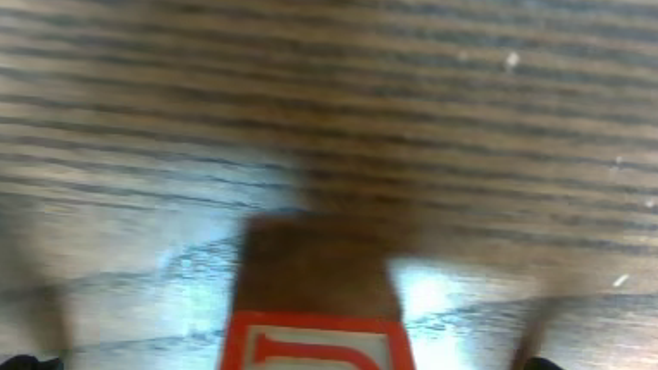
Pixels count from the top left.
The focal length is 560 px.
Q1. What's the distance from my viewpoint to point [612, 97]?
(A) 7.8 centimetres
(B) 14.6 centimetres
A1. A

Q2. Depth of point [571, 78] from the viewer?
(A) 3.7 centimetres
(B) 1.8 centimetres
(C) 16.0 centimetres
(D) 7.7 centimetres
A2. D

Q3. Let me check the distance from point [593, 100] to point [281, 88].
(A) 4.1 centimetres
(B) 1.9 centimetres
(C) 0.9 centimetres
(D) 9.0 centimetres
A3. A

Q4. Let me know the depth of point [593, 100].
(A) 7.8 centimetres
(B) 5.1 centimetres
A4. A

